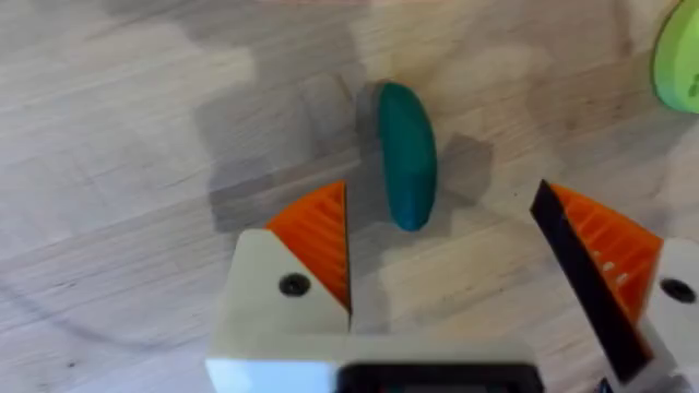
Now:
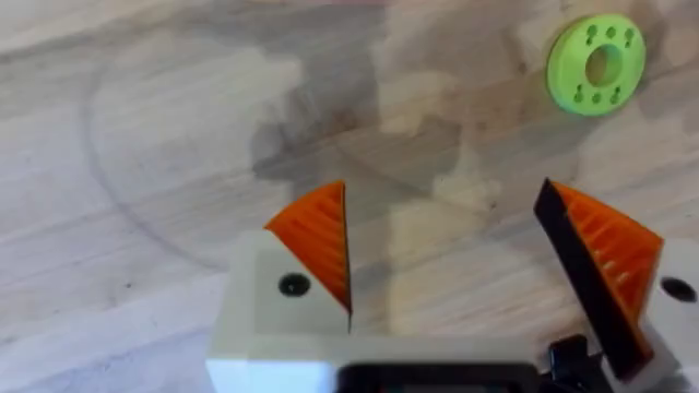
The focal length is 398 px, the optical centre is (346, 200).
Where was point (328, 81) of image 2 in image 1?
[383, 53]
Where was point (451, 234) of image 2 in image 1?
[519, 263]
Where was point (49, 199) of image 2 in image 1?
out of view
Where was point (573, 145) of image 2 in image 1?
[665, 150]
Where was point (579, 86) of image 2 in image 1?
[695, 76]
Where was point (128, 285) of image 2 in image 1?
[70, 364]
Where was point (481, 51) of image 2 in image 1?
[583, 21]
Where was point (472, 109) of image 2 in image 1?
[563, 101]
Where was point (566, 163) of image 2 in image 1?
[654, 171]
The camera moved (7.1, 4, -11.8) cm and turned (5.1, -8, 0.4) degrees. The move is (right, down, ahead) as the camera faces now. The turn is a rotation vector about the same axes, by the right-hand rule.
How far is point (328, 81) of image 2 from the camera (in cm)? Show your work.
Same point in image 1: (383, 53)
Lens distortion: small
With the camera's turn undone = (383, 53) rotated by (-5.1, 8, -0.4) degrees = (437, 89)
Disparity in x = 437 - 328 = 109 px
Pixels from centre = 437 - 346 = 91 px
Depth = (focal length × move right - pixels from centre × move ahead) / disparity = (398 × 7.1 - 91 × (-11.8)) / 109 = (2825.8 - (-1073.8)) / 109 = 3899.6 / 109 = 35.8 cm
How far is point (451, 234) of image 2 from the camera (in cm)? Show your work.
Same point in image 1: (519, 263)
Lens distortion: small
With the camera's turn undone = (519, 263) rotated by (-5.1, 8, -0.4) degrees = (595, 305)
Disparity in x = 595 - 451 = 144 px
Pixels from centre = 595 - 346 = 249 px
Depth = (focal length × move right - pixels from centre × move ahead) / disparity = (398 × 7.1 - 249 × (-11.8)) / 144 = (2825.8 - (-2938.2)) / 144 = 5764 / 144 = 40.0 cm
